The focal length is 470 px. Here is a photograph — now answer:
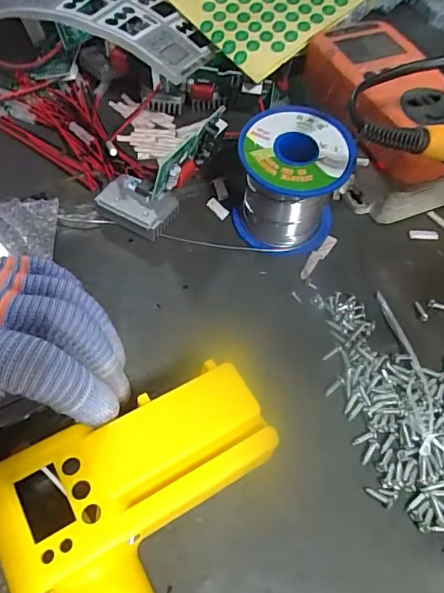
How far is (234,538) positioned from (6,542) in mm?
99

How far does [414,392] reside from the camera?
25.9cm

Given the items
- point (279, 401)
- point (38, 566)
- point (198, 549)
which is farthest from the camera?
point (279, 401)

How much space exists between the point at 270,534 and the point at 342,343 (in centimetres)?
11.0

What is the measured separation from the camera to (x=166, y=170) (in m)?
0.288

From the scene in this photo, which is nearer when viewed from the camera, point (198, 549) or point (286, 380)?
point (198, 549)

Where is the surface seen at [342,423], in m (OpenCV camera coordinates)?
(0.064, 0.067, 0.250)

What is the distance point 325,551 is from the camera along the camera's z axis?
22.0cm

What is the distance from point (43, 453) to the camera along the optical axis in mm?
185

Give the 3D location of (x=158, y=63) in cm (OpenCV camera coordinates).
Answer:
(-4.0, -14.8, 29.8)

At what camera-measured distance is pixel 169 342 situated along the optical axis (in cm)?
26.5

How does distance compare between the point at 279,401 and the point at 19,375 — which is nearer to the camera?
the point at 19,375

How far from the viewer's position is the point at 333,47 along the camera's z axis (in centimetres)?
32.4

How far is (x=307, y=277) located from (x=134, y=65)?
198 mm

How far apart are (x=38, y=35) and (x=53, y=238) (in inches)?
8.47

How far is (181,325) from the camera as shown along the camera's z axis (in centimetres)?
27.3

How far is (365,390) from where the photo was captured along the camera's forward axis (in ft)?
0.851

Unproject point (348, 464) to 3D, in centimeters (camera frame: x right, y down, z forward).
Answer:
(6.5, 8.6, 24.0)

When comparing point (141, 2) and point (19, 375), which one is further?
point (141, 2)

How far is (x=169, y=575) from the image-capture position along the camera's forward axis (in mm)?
208

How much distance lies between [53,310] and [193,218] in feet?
0.439

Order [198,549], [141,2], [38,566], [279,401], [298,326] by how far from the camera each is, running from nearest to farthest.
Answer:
[38,566] → [198,549] → [279,401] → [298,326] → [141,2]

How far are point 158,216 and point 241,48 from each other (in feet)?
0.464
